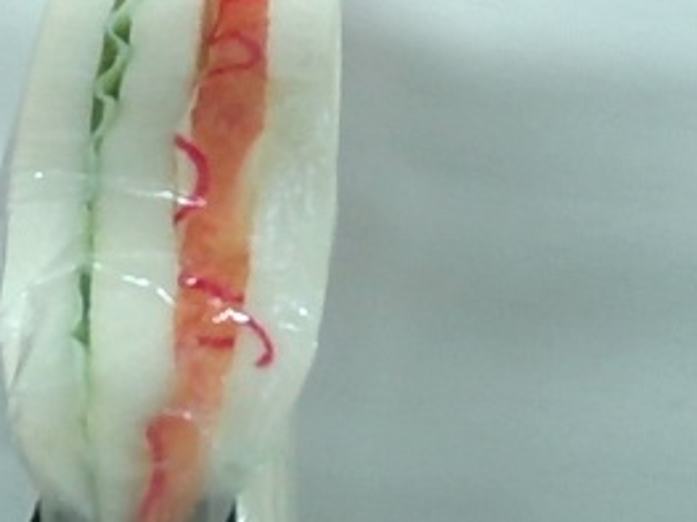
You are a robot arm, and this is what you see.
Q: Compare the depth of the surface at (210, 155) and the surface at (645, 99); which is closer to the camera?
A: The surface at (210, 155).
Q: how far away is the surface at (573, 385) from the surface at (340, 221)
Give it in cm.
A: Approximately 8.3 cm.
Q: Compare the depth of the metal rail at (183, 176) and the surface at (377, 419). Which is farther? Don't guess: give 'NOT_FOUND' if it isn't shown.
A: NOT_FOUND
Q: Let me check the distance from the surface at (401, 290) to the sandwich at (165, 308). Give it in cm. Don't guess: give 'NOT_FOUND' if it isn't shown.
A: Approximately 16.0 cm.
